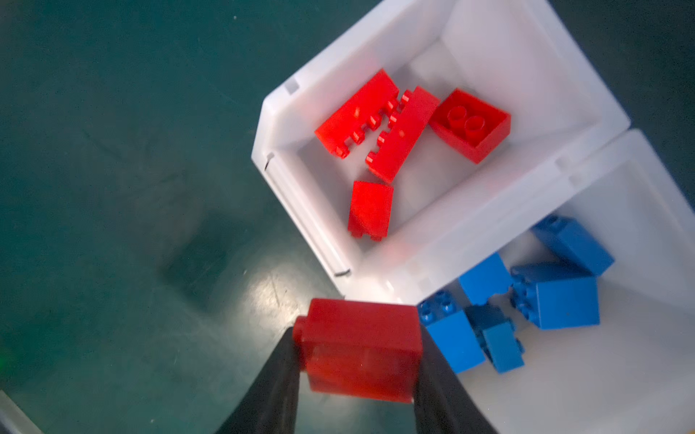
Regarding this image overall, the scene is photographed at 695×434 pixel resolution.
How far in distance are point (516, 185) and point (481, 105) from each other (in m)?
0.077

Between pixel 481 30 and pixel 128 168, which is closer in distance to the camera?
pixel 481 30

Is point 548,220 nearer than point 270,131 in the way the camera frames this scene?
No

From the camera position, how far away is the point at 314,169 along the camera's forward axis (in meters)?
0.206

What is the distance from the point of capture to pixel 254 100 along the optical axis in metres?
0.216

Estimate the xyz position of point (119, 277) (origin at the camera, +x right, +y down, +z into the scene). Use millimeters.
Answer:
(-219, 61, 235)

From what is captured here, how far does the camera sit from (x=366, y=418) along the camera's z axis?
221 millimetres

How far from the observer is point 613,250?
0.173 meters

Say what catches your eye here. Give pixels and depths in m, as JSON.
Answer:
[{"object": "red brick", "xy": [361, 334], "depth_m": 0.078}, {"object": "red bin", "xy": [265, 123], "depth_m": 0.148}]

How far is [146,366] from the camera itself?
0.237 metres

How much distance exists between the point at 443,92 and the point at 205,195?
0.223 metres

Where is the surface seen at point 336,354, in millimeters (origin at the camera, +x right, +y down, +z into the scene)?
(-3, 43, 78)

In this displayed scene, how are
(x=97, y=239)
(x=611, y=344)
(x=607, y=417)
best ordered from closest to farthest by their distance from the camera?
(x=607, y=417)
(x=611, y=344)
(x=97, y=239)

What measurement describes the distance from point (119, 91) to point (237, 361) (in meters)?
0.259

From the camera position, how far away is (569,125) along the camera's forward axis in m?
0.144

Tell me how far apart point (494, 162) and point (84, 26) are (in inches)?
15.06

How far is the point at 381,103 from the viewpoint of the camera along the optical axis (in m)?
0.175

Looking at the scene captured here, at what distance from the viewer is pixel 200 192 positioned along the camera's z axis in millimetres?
224
